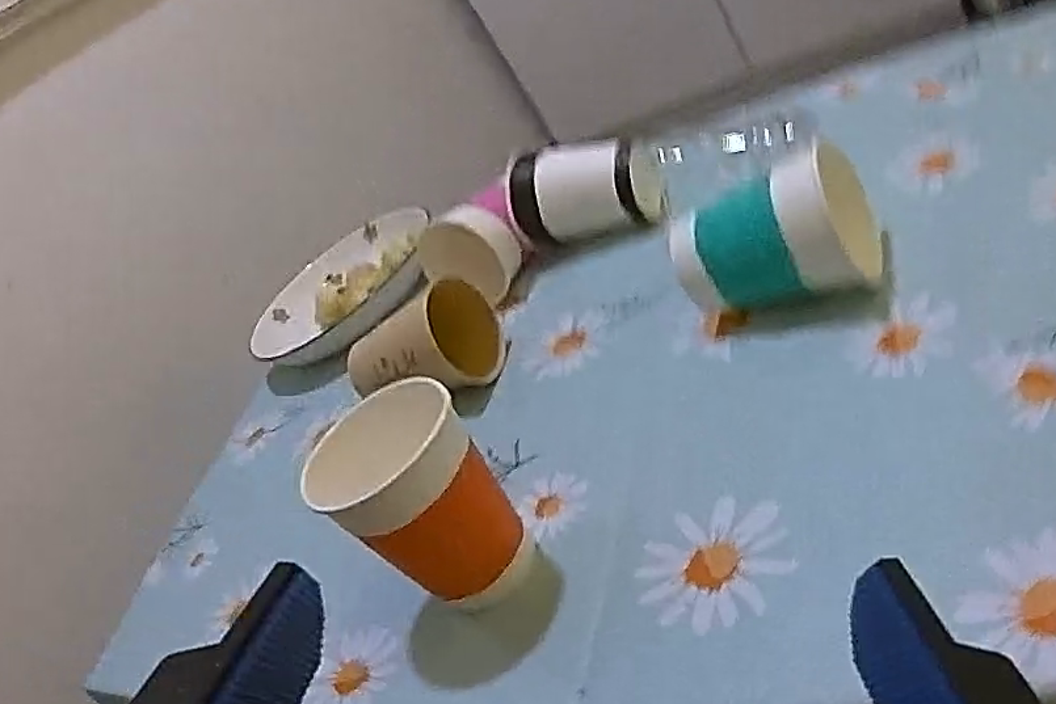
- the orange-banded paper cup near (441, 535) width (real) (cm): 6.1
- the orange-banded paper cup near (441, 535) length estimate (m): 0.103
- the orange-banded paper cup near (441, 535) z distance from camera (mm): 320
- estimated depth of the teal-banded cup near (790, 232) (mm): 357
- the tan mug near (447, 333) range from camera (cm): 49.2
